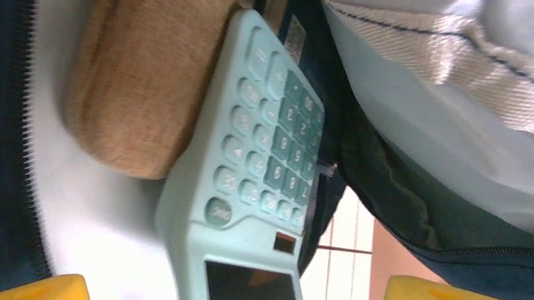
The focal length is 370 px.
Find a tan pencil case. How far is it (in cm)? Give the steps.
Location: (144, 61)
Edges: (91, 8), (214, 65)
Size in the image = √((214 - 91)² + (65 - 8)²) = 136 px
True size ≈ 5.5 cm
Depth = focal length × true size / size in the image = 370 × 5.5 / 136 = 15.0 cm
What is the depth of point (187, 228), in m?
0.147
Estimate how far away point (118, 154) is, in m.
0.146
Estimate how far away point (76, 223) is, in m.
0.162
